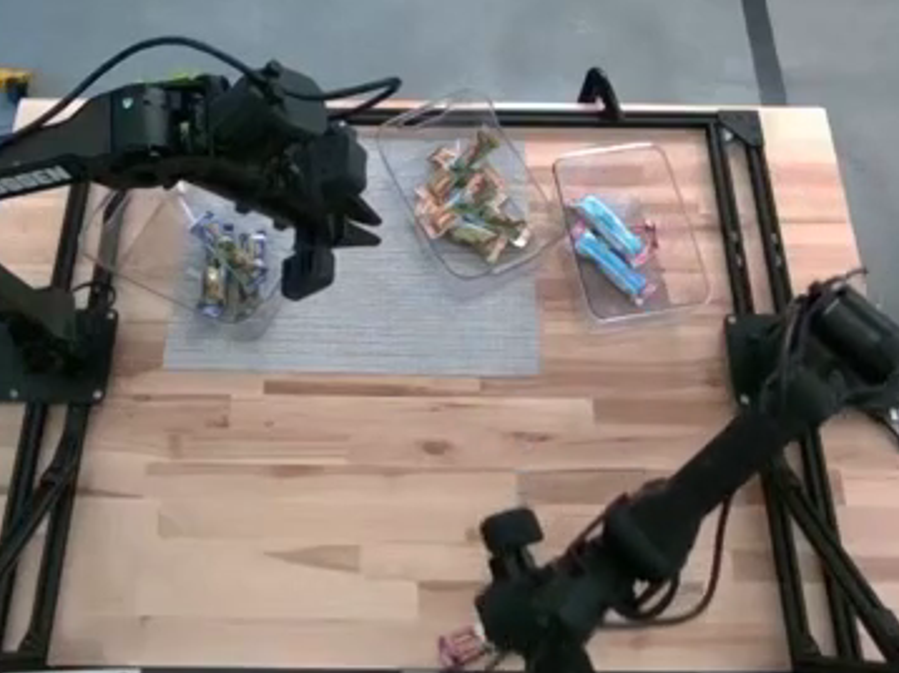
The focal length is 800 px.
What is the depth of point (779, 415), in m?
0.639
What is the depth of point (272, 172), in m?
0.677
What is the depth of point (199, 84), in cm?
63.6
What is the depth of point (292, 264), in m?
0.692
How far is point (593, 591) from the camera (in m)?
0.682
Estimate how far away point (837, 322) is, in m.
0.664
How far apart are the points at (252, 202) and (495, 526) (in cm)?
42.3
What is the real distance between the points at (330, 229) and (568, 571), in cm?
37.0
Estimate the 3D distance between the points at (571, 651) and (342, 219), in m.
0.412
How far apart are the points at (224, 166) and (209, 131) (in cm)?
4.1
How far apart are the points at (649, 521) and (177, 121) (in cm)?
51.0
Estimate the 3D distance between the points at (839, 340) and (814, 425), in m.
0.082
